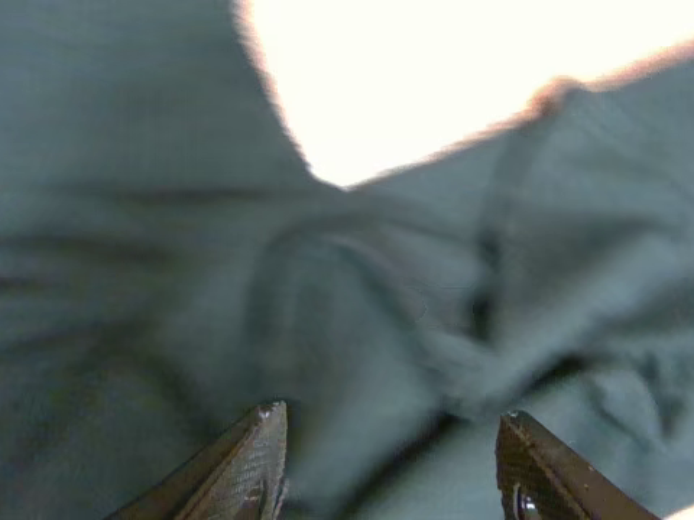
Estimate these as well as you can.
Taken left-right from the claw, the dark fabric located at [590, 275] is located 9.9 cm to the right.
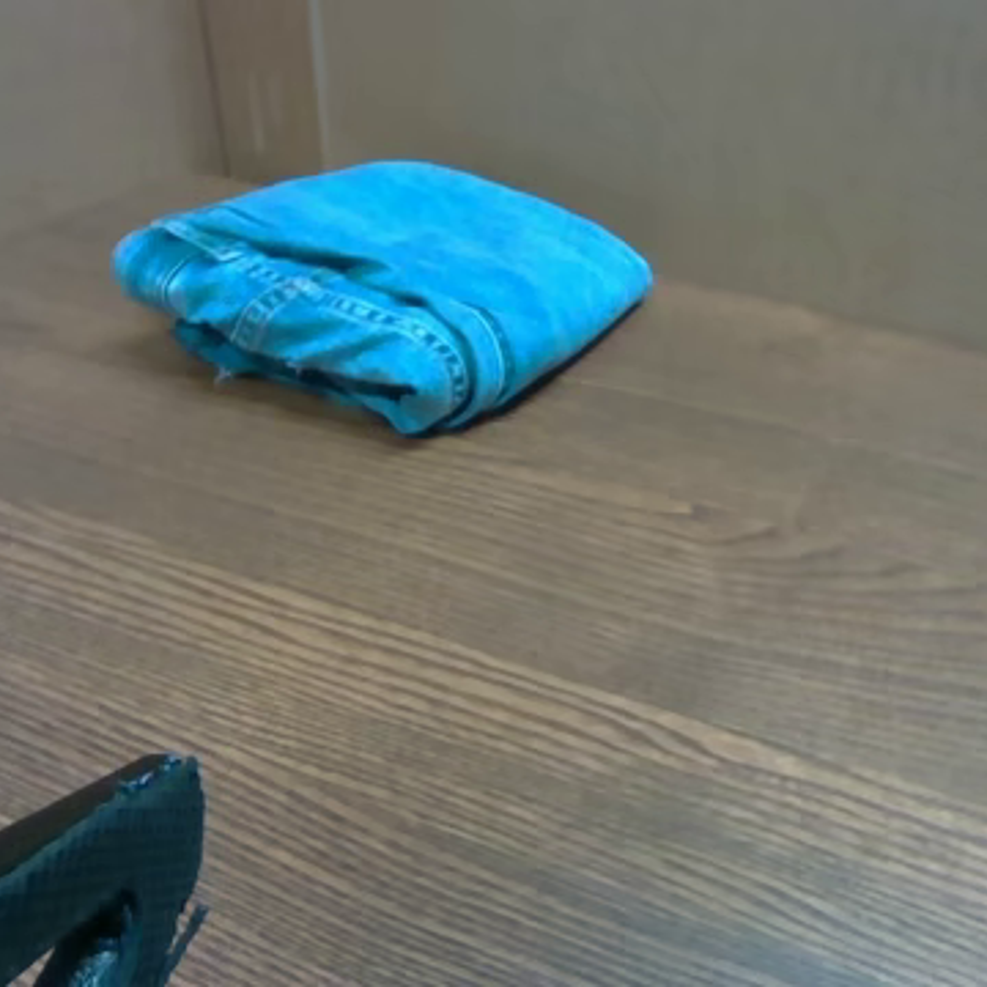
Taken left-right from the claw, the denim located at [385, 283] is located 11.7 cm to the left.
